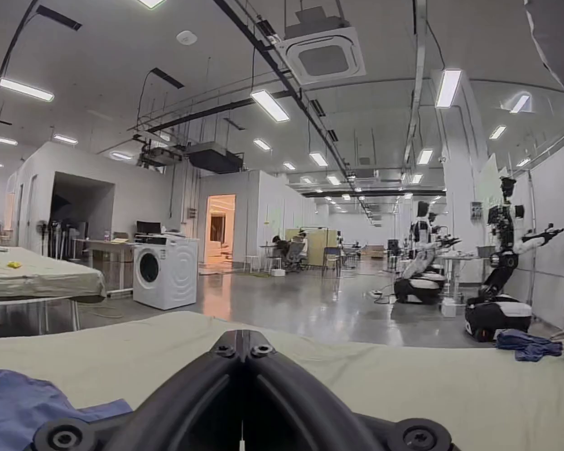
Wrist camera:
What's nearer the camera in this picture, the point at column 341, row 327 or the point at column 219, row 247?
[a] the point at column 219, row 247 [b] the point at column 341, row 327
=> [b]
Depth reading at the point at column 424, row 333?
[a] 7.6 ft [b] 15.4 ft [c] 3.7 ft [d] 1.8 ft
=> [a]
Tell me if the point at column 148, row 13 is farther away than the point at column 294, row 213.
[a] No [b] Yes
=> [a]
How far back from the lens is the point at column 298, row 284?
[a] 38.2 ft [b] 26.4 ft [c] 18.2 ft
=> [c]
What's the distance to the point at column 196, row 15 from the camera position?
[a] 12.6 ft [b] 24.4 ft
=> [a]
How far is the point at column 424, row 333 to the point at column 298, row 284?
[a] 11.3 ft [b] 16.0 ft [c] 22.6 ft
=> [a]
